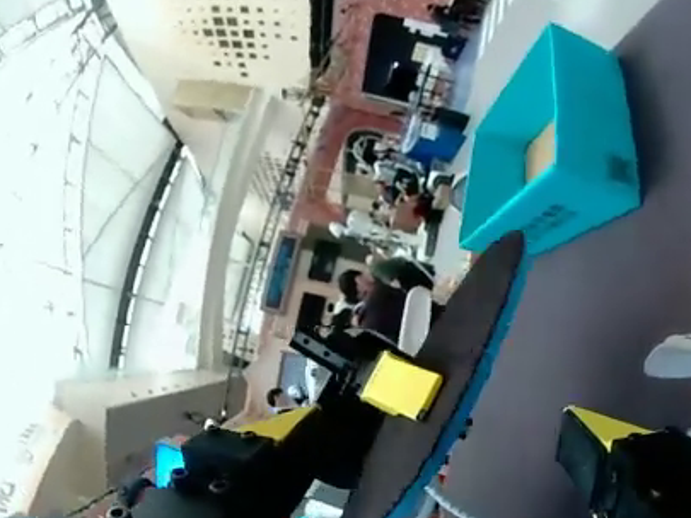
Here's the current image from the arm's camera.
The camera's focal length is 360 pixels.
Range to pixel (297, 128)? 7.68m.
Compared with pixel (244, 150), is pixel (528, 120) closer to the camera? Yes.
What depth does the camera see pixel (227, 268) at? 7.89m.
What depth does the camera see pixel (678, 82) at? 0.27m.
